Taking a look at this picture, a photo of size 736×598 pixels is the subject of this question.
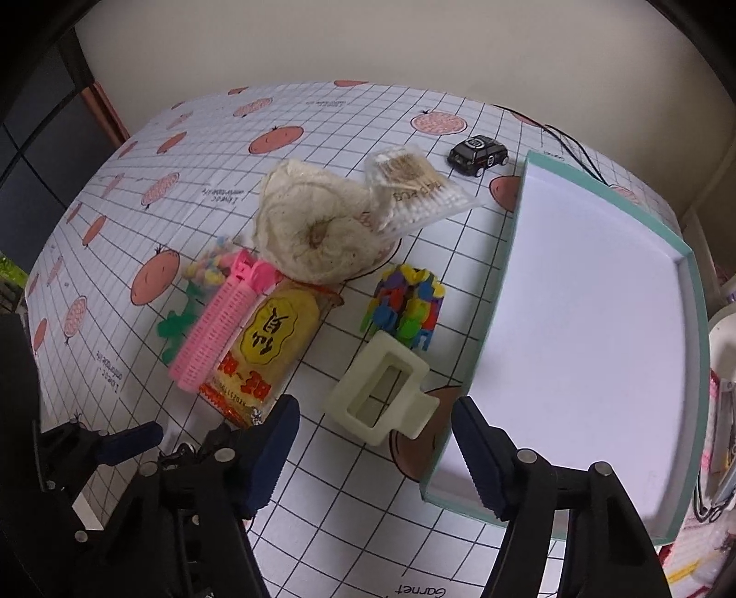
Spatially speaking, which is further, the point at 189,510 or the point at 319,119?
the point at 319,119

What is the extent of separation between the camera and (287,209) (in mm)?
154

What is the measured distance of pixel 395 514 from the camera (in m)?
0.124

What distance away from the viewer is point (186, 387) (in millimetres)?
139

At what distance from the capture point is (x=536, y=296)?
0.161 metres

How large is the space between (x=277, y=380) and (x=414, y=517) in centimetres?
10.2

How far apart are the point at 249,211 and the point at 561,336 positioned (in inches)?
10.02

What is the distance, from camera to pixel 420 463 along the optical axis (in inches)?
5.25

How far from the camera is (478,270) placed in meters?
0.174

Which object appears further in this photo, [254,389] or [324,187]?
[324,187]

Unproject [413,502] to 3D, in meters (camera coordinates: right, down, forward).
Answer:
(0.021, 0.093, 0.125)

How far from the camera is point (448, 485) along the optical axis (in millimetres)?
125

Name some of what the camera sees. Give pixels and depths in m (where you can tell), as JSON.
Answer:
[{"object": "cream rectangular hair clip", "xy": [382, 395], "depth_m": 0.149}, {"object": "swab bag", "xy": [414, 188], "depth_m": 0.174}, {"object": "toy car", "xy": [478, 154], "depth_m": 0.191}, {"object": "teal tray", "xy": [506, 276]}]

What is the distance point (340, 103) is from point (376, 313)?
12.68 inches

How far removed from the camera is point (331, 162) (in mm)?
229

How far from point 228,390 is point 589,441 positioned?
0.212 m

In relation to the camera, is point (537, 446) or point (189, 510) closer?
point (189, 510)

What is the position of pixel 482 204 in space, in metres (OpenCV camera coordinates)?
(0.081, -0.087, 0.184)
